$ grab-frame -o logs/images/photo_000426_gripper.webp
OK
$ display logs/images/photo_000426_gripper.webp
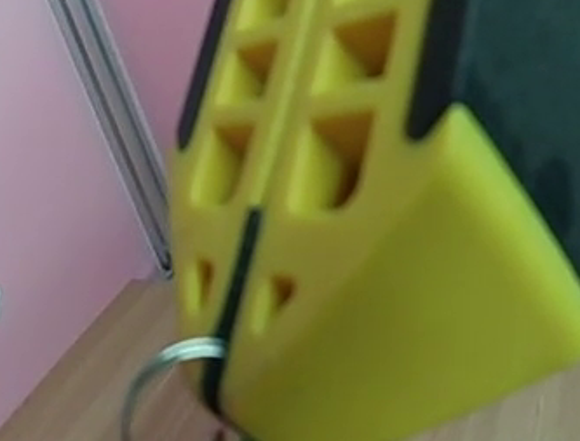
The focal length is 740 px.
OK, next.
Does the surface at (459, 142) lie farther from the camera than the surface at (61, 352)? no
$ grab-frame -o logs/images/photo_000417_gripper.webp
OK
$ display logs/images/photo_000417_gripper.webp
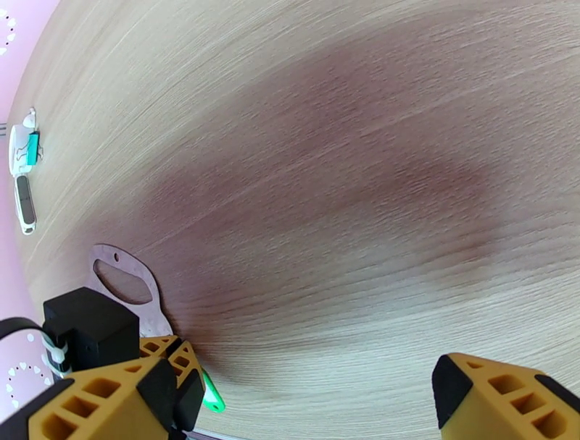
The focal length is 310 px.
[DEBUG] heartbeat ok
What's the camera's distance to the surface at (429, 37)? about 11.0 centimetres
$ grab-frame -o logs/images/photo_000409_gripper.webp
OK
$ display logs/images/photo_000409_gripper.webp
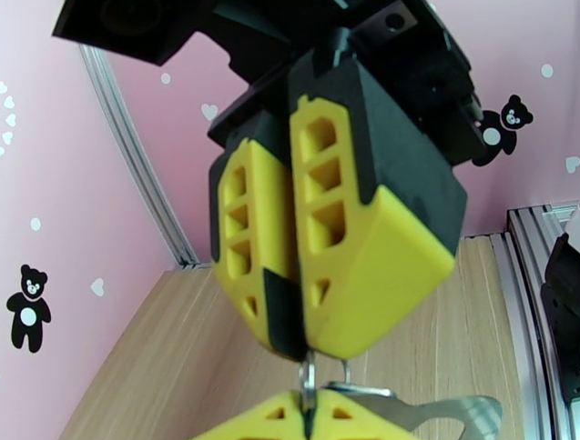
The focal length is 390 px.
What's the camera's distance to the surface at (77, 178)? about 67.0 centimetres
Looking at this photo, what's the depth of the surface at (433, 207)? about 8.8 centimetres
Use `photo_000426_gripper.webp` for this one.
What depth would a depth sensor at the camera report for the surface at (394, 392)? about 7.3 centimetres
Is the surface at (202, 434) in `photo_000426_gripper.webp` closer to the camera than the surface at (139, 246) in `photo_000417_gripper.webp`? no
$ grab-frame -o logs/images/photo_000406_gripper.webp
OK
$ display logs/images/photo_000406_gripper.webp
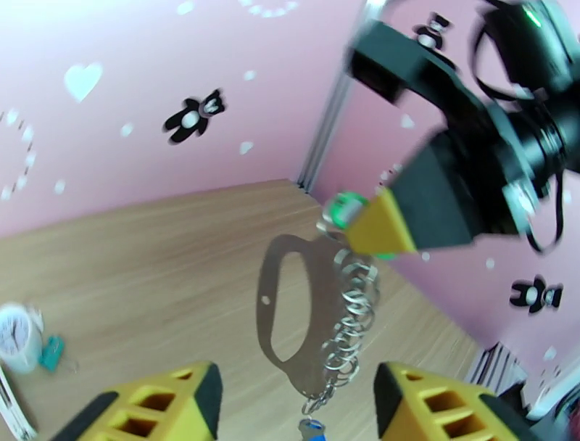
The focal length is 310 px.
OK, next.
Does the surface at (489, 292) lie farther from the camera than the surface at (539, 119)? yes
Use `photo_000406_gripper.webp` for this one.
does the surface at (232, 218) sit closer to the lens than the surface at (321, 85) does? yes
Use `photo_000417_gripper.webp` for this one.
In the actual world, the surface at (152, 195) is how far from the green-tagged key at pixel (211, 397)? about 17.0 centimetres
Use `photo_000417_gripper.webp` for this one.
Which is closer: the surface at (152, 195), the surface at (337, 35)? the surface at (337, 35)
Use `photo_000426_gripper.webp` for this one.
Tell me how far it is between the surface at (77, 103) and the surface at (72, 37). about 7.5 centimetres
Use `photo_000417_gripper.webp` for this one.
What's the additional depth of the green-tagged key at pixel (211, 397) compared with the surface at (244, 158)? about 5.5 centimetres
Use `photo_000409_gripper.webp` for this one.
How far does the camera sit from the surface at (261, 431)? about 7.1 centimetres
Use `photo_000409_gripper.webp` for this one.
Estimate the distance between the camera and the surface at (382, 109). about 9.0 centimetres
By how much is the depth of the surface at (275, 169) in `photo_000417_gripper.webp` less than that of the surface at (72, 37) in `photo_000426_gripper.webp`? 61.3 centimetres
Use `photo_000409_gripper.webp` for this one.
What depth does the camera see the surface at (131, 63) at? about 70.3 centimetres
